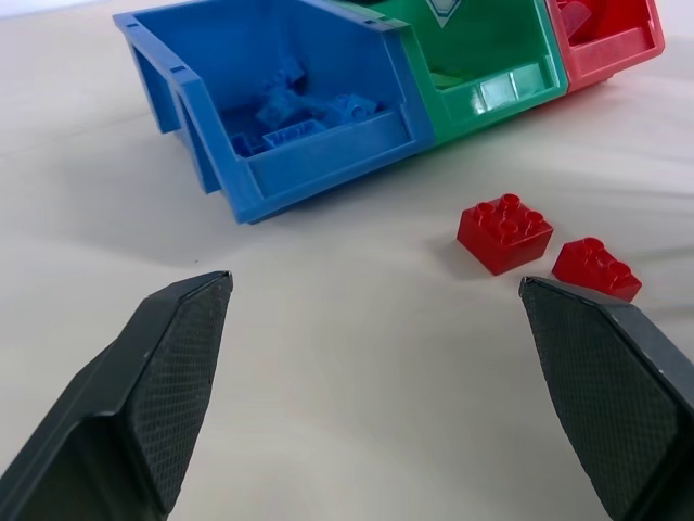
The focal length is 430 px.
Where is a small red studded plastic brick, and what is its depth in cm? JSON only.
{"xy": [502, 232], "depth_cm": 21.2}
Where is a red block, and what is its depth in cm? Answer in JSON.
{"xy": [583, 265], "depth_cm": 20.1}
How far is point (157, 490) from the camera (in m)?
0.064
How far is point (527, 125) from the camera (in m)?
0.321
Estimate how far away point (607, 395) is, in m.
0.069
